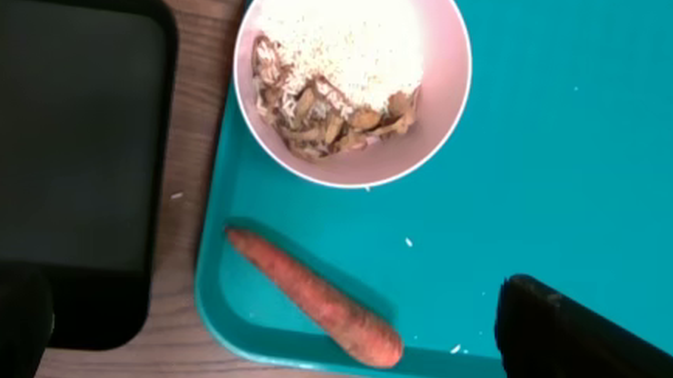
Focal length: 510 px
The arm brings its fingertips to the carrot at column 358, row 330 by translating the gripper 4.7 cm to the right, 16.2 cm down and 13.1 cm forward.
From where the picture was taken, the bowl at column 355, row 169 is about 26.7 cm away.
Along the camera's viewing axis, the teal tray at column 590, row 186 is 31.8 cm out.
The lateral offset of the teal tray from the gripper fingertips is 19.9 cm to the right.
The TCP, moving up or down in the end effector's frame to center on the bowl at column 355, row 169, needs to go 7.1 cm down.
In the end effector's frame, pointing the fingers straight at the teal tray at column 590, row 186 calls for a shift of 19.9 cm to the right and 10.8 cm down.
